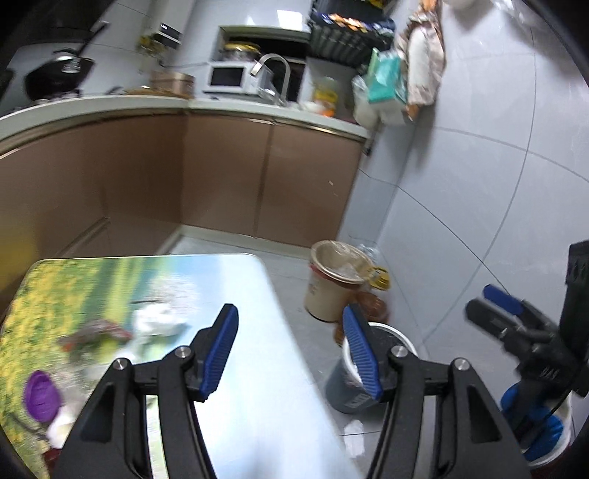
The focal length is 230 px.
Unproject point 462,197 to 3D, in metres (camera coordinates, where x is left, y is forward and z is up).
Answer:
(-0.488, 0.497, 0.145)

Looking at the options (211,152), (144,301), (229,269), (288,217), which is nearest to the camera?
(144,301)

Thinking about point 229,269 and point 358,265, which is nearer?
point 229,269

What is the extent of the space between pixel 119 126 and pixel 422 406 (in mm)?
854

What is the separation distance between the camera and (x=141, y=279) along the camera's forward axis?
354 millimetres

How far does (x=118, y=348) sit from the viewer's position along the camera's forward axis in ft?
0.76

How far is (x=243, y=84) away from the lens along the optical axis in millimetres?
1232

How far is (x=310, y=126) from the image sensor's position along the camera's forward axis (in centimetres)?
95.5

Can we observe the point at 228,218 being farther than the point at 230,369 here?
Yes

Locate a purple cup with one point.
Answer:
(42, 396)

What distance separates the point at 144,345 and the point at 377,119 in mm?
1041

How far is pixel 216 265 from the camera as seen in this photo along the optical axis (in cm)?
43.8

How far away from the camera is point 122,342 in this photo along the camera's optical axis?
0.24 meters

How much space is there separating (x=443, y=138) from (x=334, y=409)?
1.00 m

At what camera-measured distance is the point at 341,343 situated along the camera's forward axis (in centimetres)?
85.9

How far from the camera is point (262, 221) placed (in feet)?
4.03

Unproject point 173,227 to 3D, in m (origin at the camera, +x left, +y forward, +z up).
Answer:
(0.653, 1.128, 0.117)

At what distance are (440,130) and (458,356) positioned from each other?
2.383 ft
